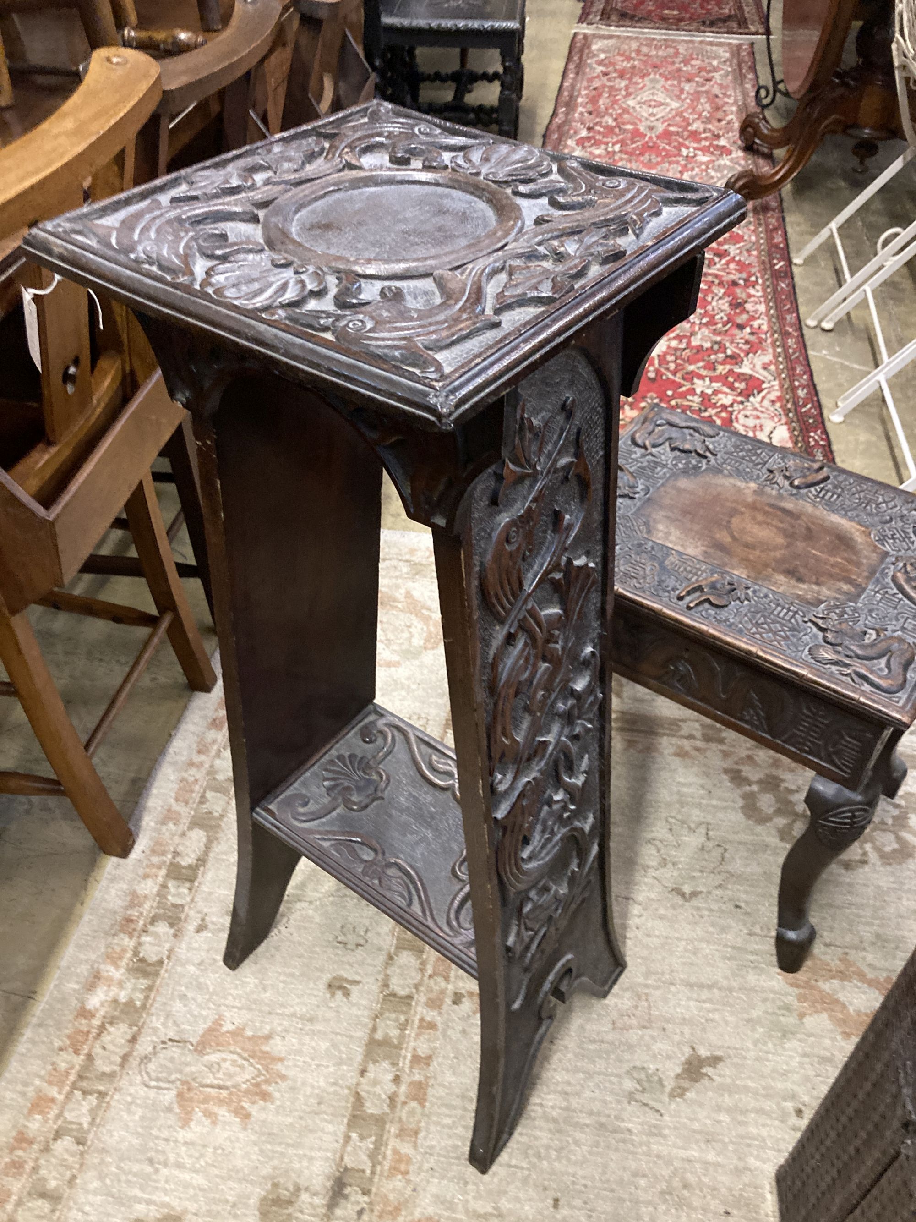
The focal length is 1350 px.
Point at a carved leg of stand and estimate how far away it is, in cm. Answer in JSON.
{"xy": [531, 721], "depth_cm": 111.7}
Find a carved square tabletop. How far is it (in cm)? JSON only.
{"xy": [391, 253], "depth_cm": 93.8}
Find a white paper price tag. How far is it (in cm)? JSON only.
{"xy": [32, 326], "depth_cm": 121.0}
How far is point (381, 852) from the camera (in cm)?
136.8
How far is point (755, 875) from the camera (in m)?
1.592
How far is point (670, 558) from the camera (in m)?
1.456
